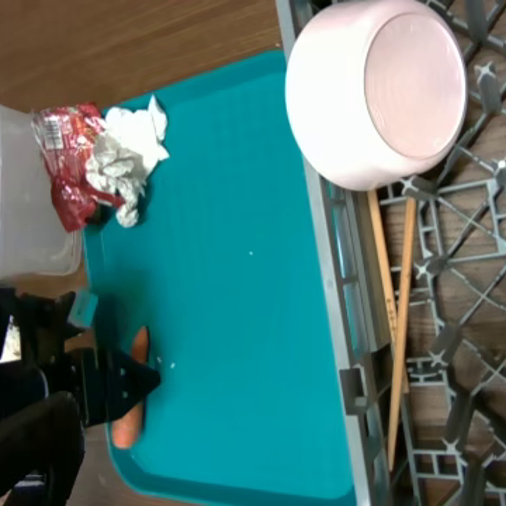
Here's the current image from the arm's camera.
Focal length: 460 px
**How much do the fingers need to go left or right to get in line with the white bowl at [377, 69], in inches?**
Right by 1.6in.

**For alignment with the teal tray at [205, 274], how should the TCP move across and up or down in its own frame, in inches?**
Left by 3.6in; down by 5.4in.

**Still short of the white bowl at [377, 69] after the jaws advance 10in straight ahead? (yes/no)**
No.

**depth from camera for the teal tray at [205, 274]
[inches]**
17.7in.

